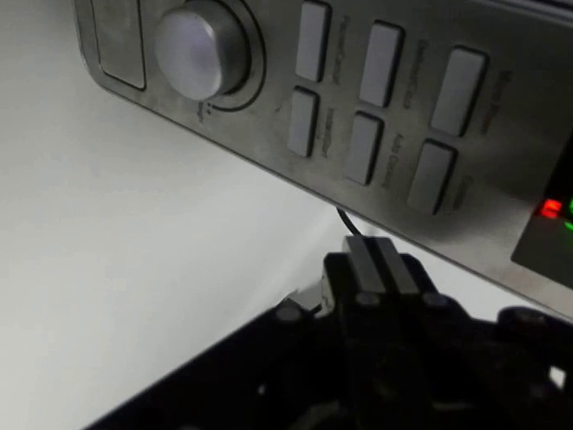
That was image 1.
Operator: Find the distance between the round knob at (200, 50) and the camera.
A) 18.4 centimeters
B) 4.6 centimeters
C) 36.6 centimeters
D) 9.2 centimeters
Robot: A
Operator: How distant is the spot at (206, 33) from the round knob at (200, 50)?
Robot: 0.6 centimeters
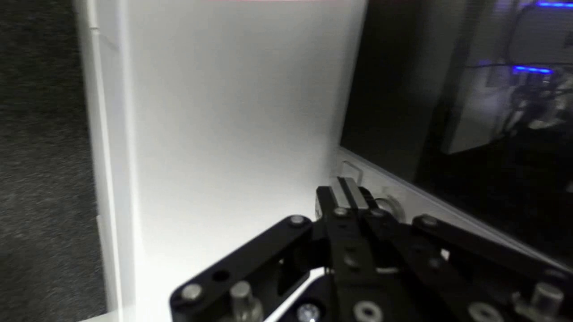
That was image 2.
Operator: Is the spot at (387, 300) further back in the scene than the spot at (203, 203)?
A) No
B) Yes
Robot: A
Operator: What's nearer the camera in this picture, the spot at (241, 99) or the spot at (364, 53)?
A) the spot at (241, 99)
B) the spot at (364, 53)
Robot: A
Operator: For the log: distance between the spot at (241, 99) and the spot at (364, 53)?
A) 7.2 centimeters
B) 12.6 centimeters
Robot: B
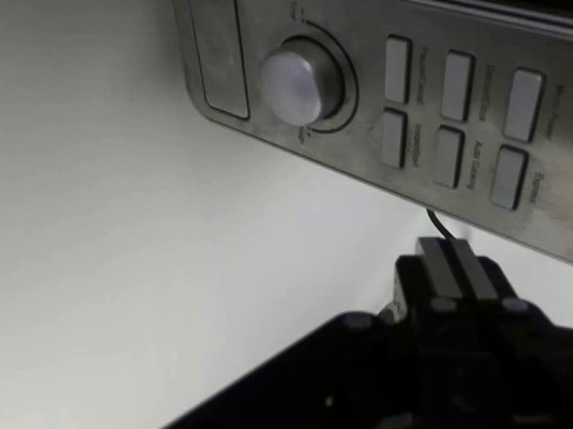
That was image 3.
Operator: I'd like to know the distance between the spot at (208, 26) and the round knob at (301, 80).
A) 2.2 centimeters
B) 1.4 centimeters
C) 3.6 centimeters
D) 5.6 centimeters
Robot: D
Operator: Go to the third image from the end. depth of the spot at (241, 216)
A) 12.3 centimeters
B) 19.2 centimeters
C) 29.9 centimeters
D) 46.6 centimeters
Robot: D
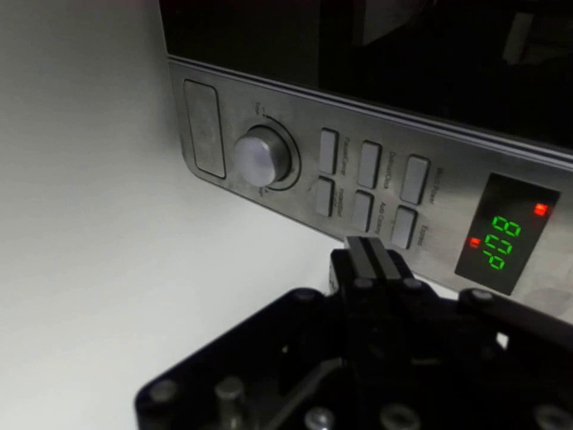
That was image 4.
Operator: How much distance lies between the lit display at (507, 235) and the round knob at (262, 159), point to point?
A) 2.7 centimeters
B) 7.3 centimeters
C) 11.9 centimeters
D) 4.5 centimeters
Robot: C
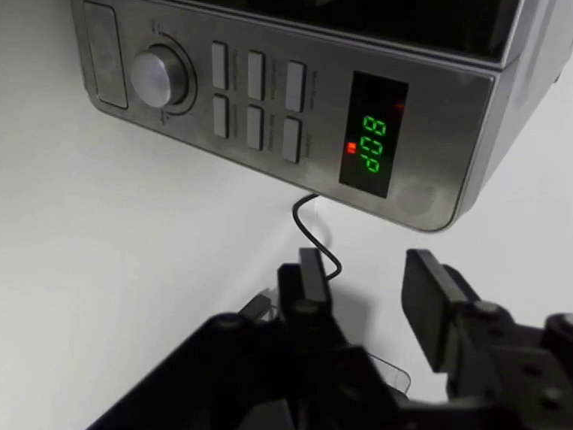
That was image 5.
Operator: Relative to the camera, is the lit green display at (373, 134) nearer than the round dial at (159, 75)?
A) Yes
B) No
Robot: A
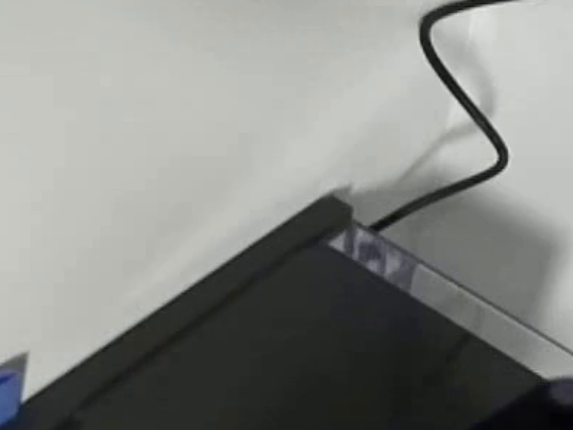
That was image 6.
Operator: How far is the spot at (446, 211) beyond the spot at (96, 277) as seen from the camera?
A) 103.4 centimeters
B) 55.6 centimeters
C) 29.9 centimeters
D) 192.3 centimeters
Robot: C
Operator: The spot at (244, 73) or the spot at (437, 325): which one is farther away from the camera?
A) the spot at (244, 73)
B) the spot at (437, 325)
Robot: B
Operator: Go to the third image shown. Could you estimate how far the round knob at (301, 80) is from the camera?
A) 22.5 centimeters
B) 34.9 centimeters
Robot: A
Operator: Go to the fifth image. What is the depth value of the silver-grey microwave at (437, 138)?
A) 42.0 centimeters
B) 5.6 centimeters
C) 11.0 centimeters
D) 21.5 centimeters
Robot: D
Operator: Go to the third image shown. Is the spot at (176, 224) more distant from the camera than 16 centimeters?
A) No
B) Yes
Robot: B
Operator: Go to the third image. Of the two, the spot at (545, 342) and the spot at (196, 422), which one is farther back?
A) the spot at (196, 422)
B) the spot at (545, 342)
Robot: B
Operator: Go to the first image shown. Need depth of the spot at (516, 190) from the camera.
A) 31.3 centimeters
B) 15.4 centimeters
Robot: B
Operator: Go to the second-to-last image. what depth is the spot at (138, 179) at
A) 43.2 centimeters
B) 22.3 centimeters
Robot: A
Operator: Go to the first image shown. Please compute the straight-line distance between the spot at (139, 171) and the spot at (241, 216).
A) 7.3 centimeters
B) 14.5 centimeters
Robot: B
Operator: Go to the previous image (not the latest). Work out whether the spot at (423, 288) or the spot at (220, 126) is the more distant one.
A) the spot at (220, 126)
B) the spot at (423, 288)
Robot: A
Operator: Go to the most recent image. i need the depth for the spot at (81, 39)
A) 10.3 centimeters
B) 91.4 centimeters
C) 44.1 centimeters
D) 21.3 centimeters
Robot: C
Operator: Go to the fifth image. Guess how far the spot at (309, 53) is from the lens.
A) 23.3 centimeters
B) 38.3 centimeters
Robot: A
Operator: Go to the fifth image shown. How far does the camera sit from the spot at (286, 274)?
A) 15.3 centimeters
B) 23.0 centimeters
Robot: A
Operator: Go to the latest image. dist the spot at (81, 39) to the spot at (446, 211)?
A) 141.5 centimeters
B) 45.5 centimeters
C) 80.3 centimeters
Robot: B
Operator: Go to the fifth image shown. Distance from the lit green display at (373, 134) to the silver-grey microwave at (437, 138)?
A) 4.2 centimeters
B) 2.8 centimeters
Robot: B
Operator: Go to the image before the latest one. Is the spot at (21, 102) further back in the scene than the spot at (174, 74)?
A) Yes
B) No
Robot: A
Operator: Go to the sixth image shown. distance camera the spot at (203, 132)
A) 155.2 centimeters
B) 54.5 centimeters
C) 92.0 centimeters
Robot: B
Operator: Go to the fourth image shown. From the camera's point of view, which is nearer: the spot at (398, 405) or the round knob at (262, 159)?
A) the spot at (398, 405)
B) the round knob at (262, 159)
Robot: A
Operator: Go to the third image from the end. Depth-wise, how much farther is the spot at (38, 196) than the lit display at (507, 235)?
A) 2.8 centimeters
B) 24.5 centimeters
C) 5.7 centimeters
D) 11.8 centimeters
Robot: C
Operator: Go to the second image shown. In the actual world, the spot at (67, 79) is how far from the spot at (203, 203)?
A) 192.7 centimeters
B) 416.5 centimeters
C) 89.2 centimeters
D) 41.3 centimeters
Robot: C
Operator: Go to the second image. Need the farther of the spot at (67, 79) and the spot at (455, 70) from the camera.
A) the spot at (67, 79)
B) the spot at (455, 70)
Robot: A
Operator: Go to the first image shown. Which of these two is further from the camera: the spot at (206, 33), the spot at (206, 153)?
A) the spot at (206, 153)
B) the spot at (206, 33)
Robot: A
